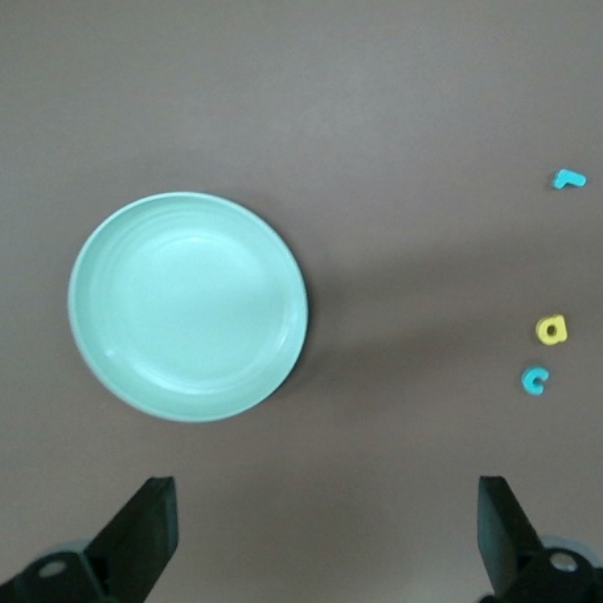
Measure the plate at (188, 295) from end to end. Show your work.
Real span ≈ 19.8 cm
Edge pixels: (69, 307), (307, 307)
Apparent span = 307 - 69 = 238 px
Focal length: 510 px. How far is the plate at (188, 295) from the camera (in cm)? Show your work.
Depth = focal length * real span / apparent span = 510 * 19.8 / 238 = 42.4 cm
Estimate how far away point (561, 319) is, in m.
0.46
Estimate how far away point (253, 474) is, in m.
0.49
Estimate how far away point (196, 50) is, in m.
0.41
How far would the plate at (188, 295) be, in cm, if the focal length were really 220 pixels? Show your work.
Depth = focal length * real span / apparent span = 220 * 19.8 / 238 = 18.3 cm
